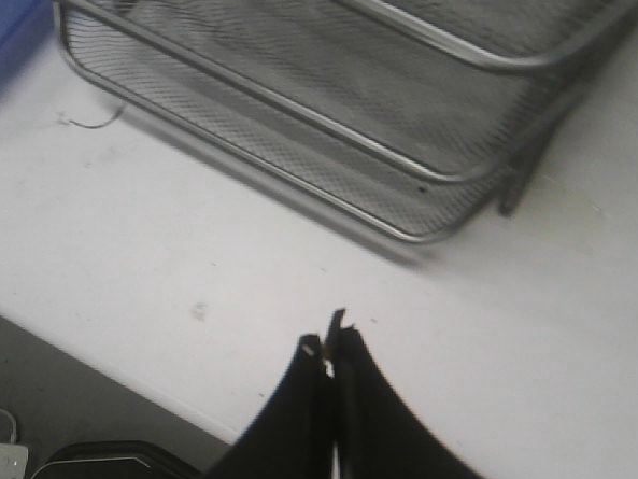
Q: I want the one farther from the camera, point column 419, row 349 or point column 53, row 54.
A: point column 53, row 54
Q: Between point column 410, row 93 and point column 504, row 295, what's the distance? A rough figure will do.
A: roughly 13 cm
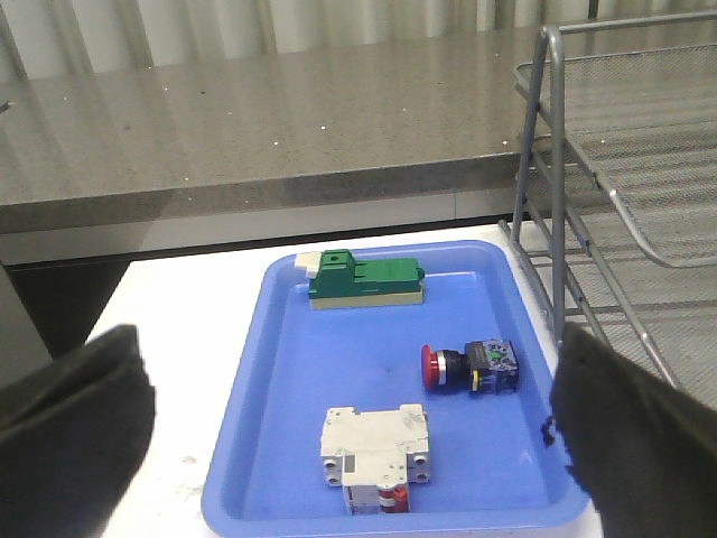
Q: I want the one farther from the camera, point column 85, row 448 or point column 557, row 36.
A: point column 557, row 36
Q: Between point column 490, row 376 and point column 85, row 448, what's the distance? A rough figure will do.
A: roughly 41 cm
